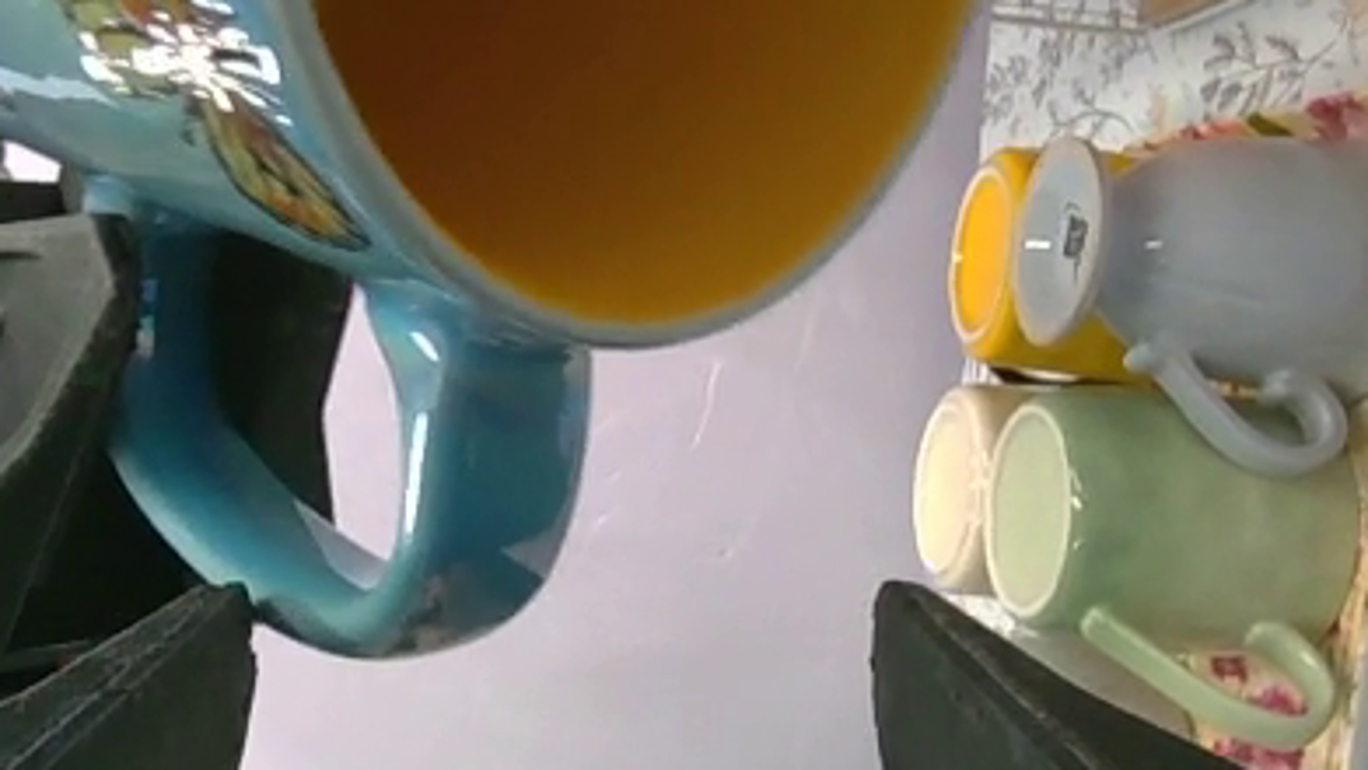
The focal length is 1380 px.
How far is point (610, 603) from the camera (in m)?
0.87
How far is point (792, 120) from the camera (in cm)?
12.8
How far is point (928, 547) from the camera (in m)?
0.55
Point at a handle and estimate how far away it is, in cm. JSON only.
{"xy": [1282, 645], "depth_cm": 42.1}
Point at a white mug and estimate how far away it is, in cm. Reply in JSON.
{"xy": [1243, 260], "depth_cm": 39.8}
